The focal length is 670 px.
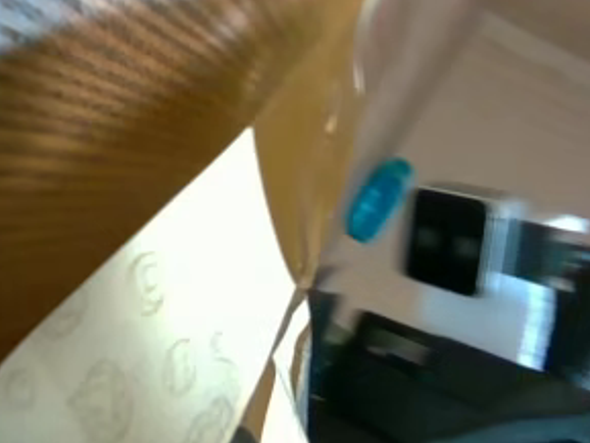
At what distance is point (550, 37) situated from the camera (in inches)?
32.66

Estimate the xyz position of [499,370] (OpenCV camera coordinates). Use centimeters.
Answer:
(7.1, 5.3, 25.0)

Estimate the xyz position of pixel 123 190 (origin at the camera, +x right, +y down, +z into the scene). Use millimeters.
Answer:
(-25, -4, 94)

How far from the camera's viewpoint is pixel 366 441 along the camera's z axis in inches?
10.97

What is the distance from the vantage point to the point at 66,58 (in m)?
0.062

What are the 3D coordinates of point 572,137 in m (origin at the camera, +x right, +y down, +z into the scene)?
(0.315, -0.097, 0.824)

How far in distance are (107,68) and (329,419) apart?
0.816 ft

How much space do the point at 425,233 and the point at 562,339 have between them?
0.275 ft

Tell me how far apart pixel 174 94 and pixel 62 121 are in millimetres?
27

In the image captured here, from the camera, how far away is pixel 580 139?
32.41 inches

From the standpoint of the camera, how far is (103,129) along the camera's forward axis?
0.078m

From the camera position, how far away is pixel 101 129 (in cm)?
7.7

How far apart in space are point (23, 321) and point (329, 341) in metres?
0.239

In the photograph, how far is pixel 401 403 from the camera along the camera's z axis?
0.278m

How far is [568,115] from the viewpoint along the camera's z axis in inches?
32.51

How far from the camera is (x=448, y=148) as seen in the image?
2.694 feet

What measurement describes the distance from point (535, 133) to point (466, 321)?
595 millimetres
